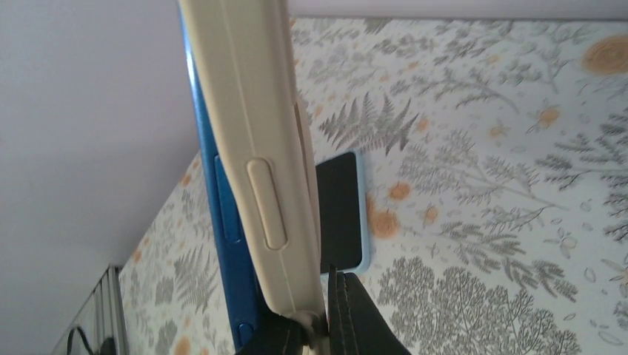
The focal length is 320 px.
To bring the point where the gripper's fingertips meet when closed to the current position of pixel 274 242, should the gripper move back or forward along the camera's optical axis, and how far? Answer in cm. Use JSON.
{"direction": "back", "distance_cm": 3.8}

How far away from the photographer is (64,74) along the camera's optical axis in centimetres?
57.8

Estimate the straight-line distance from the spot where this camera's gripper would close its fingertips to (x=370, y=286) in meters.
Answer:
0.24

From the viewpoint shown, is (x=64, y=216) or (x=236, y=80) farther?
(x=64, y=216)

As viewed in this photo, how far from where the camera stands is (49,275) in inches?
27.77

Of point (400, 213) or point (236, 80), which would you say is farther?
point (400, 213)

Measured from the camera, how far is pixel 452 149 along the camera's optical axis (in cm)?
32.0

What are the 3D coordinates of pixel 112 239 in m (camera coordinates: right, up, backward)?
(-0.481, -0.142, -0.749)

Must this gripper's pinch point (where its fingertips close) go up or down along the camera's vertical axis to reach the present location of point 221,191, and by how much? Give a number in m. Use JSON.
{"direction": "up", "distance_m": 0.032}

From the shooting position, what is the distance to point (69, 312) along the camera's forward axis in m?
0.76

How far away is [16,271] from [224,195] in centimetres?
88.3

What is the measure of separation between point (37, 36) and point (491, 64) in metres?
0.70

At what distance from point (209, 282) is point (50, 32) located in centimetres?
51.3

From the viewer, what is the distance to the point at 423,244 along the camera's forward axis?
29.9cm

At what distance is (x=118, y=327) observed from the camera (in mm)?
621

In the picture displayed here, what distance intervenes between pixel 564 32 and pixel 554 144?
0.12 m

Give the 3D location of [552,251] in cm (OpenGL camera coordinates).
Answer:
(17.6, -5.3, -23.4)

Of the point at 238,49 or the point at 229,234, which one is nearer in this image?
the point at 238,49

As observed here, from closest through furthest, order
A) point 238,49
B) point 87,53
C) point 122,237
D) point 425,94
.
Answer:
point 238,49 < point 425,94 < point 87,53 < point 122,237

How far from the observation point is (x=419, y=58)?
400 millimetres

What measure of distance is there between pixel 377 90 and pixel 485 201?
0.700 ft

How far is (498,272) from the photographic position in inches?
9.87

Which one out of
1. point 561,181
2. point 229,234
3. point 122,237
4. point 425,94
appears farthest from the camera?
point 122,237

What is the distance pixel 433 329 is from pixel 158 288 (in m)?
0.51

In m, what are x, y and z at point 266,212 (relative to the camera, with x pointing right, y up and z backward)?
(-0.008, -0.005, -0.054)

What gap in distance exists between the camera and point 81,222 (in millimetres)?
695

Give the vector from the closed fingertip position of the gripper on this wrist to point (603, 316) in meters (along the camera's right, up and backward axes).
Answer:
(0.184, -0.054, -0.108)
